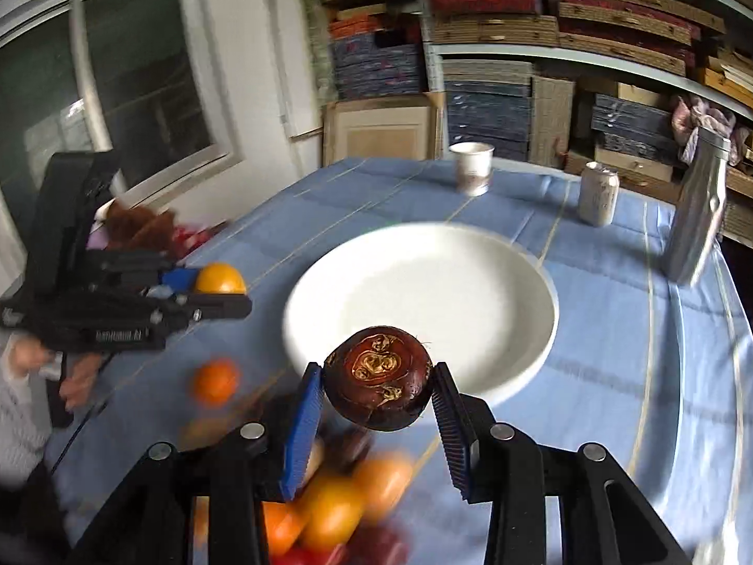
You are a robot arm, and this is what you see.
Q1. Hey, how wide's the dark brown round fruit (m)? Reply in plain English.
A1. For the dark brown round fruit, the width is 0.041 m.

